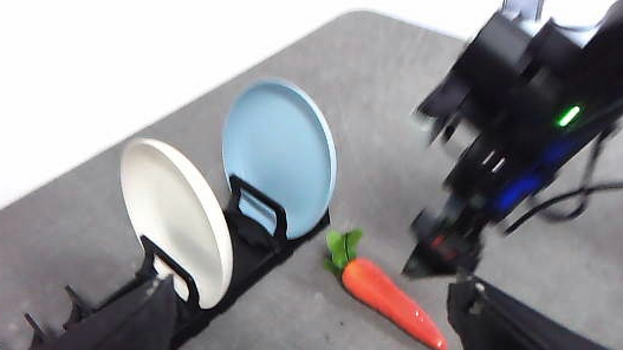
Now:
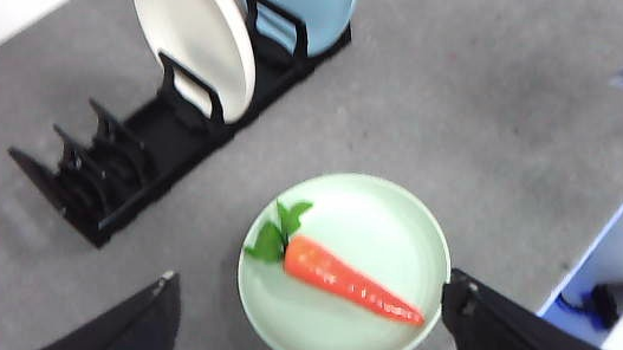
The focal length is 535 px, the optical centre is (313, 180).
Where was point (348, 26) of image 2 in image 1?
[326, 212]
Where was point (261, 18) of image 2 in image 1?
[245, 200]
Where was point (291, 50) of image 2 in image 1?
[271, 233]
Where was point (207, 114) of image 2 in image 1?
[183, 299]
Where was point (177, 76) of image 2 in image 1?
[157, 260]
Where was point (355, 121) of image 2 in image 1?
[332, 308]
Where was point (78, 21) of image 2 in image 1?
[67, 197]
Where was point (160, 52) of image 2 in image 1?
[142, 235]
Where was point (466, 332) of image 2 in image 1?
on the gripper
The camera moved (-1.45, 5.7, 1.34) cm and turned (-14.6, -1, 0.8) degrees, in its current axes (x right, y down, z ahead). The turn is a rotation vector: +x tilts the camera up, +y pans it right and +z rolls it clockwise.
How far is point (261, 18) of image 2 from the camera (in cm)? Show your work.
Match in image 1: (245, 200)
Lens distortion: small
Corrected for the turn = (245, 200) rotated by (14.6, 1, -0.8) degrees = (252, 63)
Disparity in y = 63 - 18 = 45 px
Pixels from centre = 63 - 180 = -117 px
Depth = (focal length * move down - pixels from centre * move ahead) / disparity = (535 * 5.7 - (-117) * 1.34) / 45 = (3049.5 - (-156.78)) / 45 = 3206.28 / 45 = 71.3 cm
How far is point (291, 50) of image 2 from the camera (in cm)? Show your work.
Match in image 1: (271, 233)
Lens distortion: small
Corrected for the turn = (271, 233) rotated by (14.6, 1, -0.8) degrees = (280, 96)
Disparity in y = 96 - 50 = 46 px
Pixels from centre = 96 - 180 = -84 px
Depth = (focal length * move down - pixels from centre * move ahead) / disparity = (535 * 5.7 - (-84) * 1.34) / 46 = (3049.5 - (-112.56)) / 46 = 3162.06 / 46 = 68.7 cm
